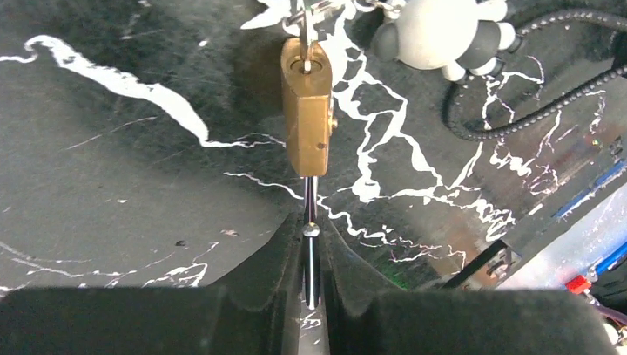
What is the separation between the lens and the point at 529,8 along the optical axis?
140 mm

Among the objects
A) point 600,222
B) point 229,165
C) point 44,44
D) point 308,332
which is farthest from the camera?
point 600,222

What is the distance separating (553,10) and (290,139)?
122 mm

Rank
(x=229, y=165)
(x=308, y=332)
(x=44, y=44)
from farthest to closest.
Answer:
(x=308, y=332) → (x=229, y=165) → (x=44, y=44)

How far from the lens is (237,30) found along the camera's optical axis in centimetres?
9.7

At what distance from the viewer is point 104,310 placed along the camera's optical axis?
0.107 feet

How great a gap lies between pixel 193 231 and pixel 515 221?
0.26 metres

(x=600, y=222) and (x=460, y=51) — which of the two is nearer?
(x=460, y=51)

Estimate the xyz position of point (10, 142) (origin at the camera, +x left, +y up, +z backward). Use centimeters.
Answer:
(7.3, 0.8, -9.0)

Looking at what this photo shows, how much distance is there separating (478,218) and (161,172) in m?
0.21

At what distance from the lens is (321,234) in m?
0.12

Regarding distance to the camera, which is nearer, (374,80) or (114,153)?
(114,153)

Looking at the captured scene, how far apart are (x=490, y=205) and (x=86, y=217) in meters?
0.23

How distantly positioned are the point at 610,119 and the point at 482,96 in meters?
0.15

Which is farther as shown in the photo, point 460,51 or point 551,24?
point 551,24

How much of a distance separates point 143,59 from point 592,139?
0.925ft

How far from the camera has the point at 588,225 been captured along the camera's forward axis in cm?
40.6

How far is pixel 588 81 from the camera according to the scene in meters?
0.18

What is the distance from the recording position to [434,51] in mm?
108

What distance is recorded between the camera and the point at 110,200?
4.48 inches

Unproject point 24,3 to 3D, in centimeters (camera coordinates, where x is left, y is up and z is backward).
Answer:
(5.8, 3.5, -7.4)

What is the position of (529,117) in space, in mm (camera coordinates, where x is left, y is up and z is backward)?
(-105, 29, -181)

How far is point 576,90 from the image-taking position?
0.18 meters
